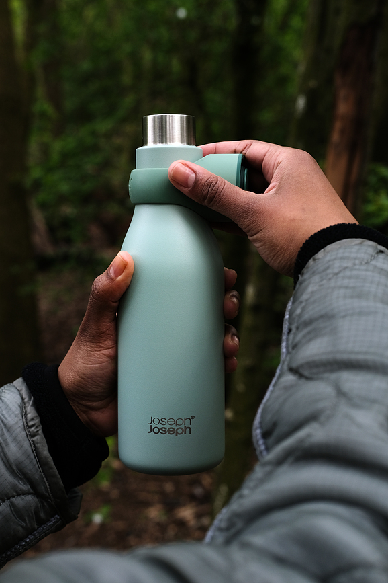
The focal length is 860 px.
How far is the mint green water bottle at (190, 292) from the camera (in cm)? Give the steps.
Edges: (192, 116), (163, 473)
Physical size ≈ 23.9 cm
Apparent size = √((192 − 163)² + (473 − 116)²) = 358 px
Distance from the camera = focal length × physical size / apparent size = 860 × 23.9 / 358 = 57.4 cm
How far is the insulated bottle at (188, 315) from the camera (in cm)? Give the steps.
Edges: (193, 116), (162, 475)
Physical size ≈ 24.1 cm
Apparent size = √((193 − 162)² + (475 − 116)²) = 360 px
Distance from the camera = focal length × physical size / apparent size = 860 × 24.1 / 360 = 57.6 cm
